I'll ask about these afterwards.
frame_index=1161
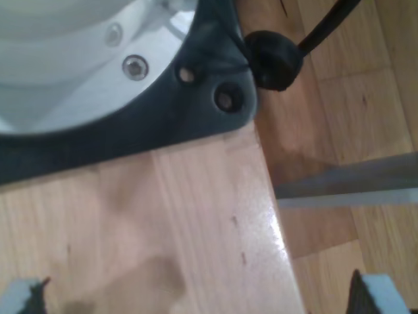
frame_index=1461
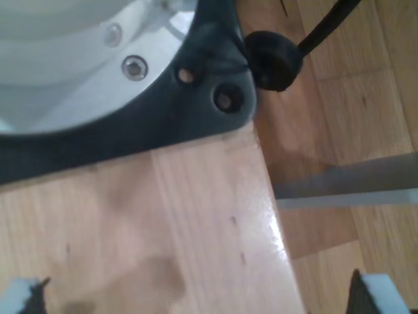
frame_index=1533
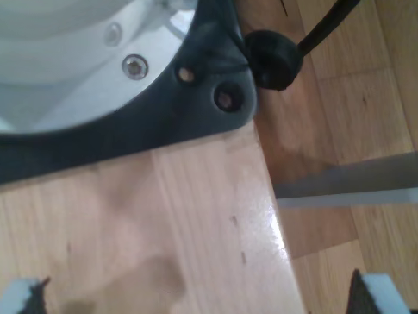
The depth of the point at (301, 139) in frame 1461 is 1027 mm.
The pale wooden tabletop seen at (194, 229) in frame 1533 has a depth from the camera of 188 mm.
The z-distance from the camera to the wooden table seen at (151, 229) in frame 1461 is 183 mm.
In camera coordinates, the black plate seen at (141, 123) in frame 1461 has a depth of 170 mm.
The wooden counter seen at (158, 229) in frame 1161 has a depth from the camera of 184 mm.
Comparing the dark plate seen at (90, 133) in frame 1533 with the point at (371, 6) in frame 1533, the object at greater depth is the point at (371, 6) in frame 1533.
